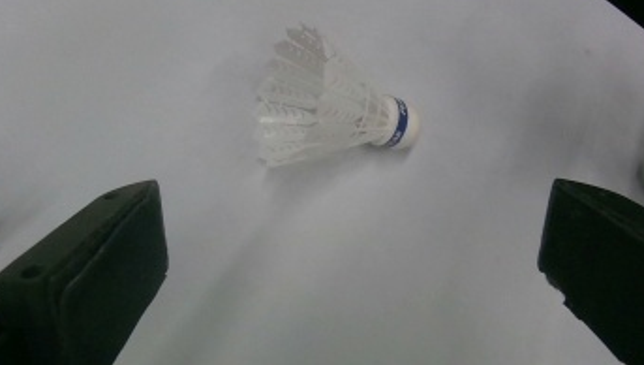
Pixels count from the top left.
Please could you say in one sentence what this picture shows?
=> The picture shows a white shuttlecock lying on a pale surface, seen between the two dark fingers of a gripper.
I'd like the distance from the camera to pixel x=376, y=245. A rough figure will do. Write numbers in words.
=> twenty centimetres
When you look at this picture and think about how far things are from the camera, which would you say is nearer, the shuttlecock at x=337, y=110 or pixel x=552, y=324?
=> the shuttlecock at x=337, y=110
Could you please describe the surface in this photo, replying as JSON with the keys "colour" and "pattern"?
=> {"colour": "pale grey or white", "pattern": "plain"}
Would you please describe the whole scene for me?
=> A white shuttlecock with a blue band around its base lies on its side on a plain, pale surface. Two dark gripper fingers reach in from the lower left and right, and nothing is held between them. Small parts of other dark things show at the edges of the view.
Tell me how far it is between the shuttlecock at x=337, y=110 and pixel x=109, y=42. A rough figure will do. Write numbers in words.
=> twelve centimetres
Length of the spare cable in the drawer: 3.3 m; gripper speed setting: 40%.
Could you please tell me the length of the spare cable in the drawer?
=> It is 3.3 m.
